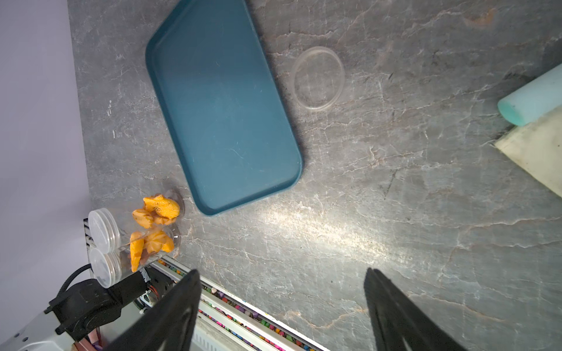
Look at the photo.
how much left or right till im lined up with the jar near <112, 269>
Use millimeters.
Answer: left by 268
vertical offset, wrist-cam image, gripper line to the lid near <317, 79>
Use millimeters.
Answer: up by 73
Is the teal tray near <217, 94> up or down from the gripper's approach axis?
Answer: up
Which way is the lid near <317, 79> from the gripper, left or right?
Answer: right
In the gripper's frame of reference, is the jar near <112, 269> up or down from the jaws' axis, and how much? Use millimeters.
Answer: down by 179
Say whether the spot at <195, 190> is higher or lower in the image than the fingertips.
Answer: Higher
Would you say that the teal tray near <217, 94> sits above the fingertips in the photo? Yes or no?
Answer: Yes
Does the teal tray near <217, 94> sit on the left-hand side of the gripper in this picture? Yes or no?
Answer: Yes
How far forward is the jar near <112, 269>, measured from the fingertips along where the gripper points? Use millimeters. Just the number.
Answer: 146
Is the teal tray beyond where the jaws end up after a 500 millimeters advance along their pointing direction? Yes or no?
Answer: No
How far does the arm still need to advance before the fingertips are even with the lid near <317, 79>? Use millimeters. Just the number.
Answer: 198
